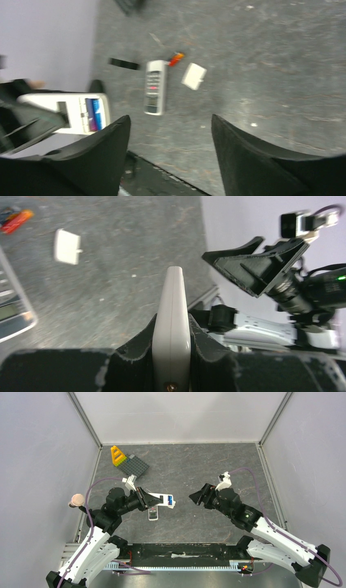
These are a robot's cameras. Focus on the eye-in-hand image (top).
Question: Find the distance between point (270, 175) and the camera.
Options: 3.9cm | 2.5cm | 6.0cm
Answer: 6.0cm

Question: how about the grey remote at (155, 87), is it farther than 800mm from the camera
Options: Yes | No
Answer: No

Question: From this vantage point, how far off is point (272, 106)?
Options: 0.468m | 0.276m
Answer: 0.276m

